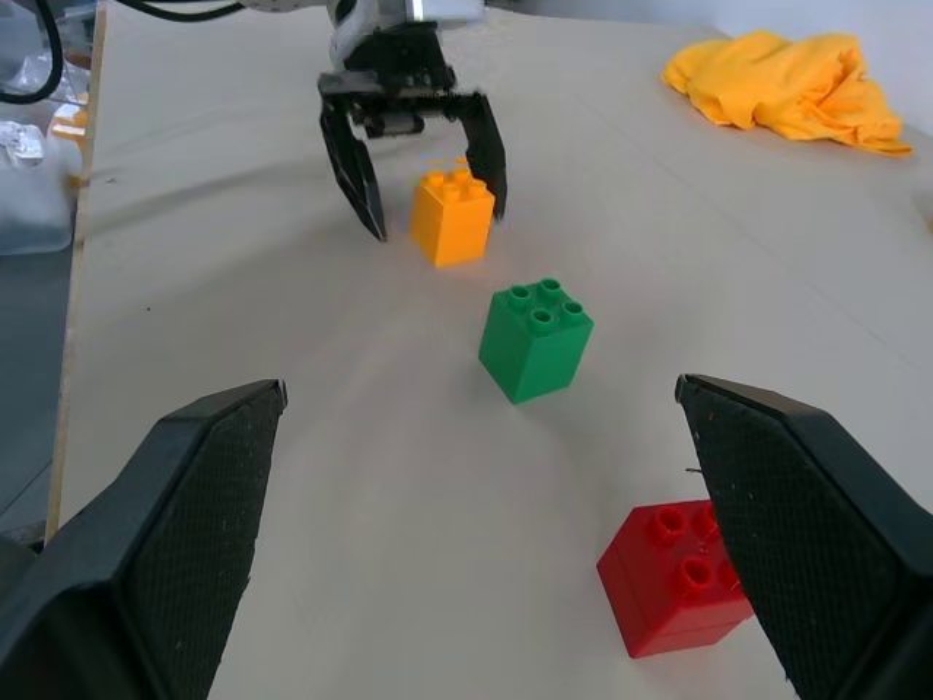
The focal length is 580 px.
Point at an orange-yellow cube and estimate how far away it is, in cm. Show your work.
Pixel: (451, 218)
Opposite edges: (411, 210), (491, 216)
Apparent size = √((491 − 411)² + (216 − 210)²) = 80 px
Actual size ≈ 4.5 cm
Depth = focal length × actual size ÷ apparent size = 580 × 4.5 ÷ 80 = 32.6 cm
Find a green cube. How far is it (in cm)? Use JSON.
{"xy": [534, 339], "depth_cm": 22.8}
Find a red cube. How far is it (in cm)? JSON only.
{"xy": [674, 576], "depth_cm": 15.8}
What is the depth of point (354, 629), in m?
0.172
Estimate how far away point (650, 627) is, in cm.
16.6
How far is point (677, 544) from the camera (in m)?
0.166
